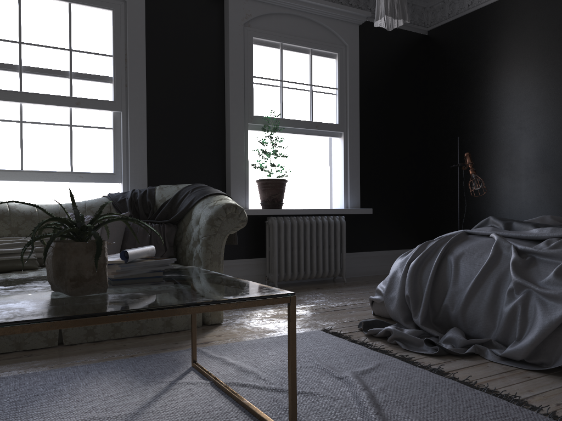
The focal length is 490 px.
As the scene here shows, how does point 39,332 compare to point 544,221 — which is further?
point 544,221

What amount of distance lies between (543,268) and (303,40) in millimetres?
4190

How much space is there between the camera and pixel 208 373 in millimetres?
2520

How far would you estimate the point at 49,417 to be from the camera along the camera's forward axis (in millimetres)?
2043

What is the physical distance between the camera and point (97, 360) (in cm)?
285

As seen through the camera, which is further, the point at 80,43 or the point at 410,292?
the point at 80,43

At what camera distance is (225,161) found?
5.58 m

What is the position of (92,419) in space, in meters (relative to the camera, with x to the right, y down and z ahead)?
(-0.78, 0.82, 2.02)

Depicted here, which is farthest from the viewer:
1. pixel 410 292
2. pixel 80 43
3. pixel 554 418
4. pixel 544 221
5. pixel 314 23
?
pixel 314 23

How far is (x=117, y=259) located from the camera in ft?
6.90

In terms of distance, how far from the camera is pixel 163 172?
17.2 feet

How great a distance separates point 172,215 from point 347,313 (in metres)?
1.74

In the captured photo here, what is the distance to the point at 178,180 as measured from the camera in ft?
17.4

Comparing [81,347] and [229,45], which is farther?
[229,45]

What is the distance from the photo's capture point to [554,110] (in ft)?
18.1

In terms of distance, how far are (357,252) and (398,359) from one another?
3.77 meters

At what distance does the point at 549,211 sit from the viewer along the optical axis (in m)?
5.59

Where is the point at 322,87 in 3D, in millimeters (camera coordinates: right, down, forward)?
(523, -1670, 6138)

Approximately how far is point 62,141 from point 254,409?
145 inches

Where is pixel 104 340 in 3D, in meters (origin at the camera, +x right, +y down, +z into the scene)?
(-1.21, 0.82, 3.33)

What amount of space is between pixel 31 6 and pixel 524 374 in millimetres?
4963

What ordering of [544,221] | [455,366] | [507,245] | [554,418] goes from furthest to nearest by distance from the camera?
[544,221] > [507,245] > [455,366] > [554,418]

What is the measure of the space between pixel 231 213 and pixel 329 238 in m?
2.36
